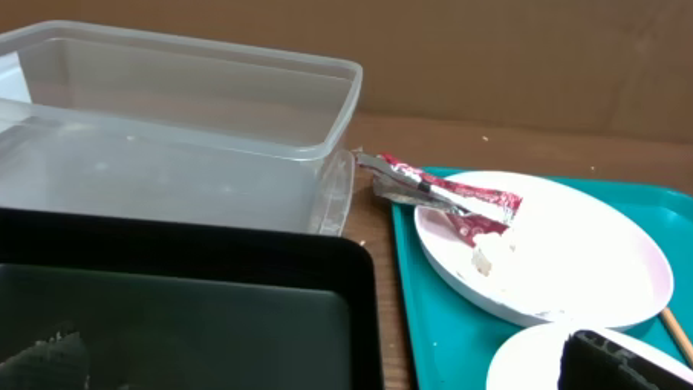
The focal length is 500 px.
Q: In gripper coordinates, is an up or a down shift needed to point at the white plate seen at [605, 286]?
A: Shift down.
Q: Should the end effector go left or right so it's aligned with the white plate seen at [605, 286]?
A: Right.
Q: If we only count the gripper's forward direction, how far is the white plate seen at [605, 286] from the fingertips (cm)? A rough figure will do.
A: Roughly 21 cm ahead of the tips.
